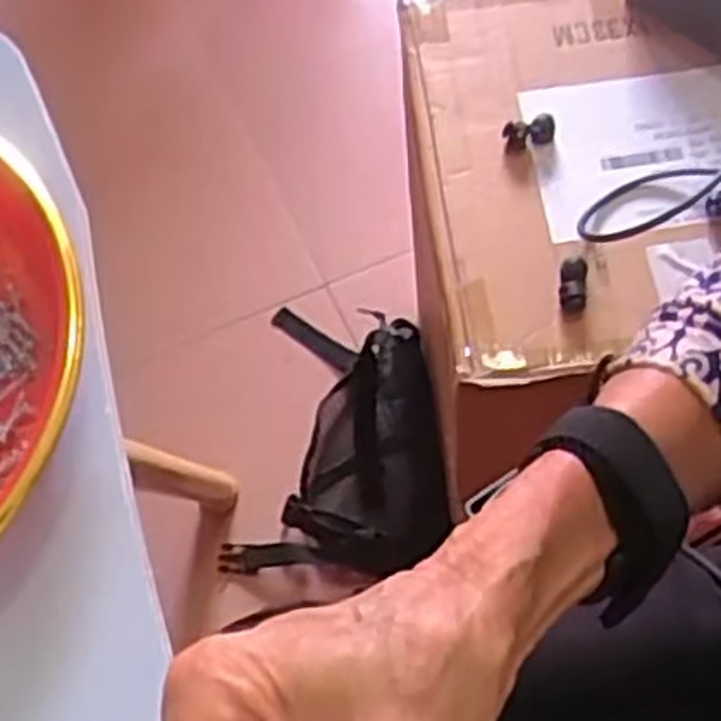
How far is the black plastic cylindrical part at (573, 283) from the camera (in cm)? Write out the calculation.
Edges: (574, 256), (572, 317)
Physical size ~ 3.9 cm
Size in the image = sqrt((574 - 572)**2 + (317 - 256)**2) = 61 px
Focal length ~ 1040 px
Distance = focal length * physical size / size in the image = 1040 * 3.9 / 61 = 66.5 cm
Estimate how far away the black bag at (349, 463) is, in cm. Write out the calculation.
Edges: (377, 315), (377, 580)
Physical size ~ 26.8 cm
Size in the image = 580 - 315 = 265 px
Distance = focal length * physical size / size in the image = 1040 * 26.8 / 265 = 105.2 cm
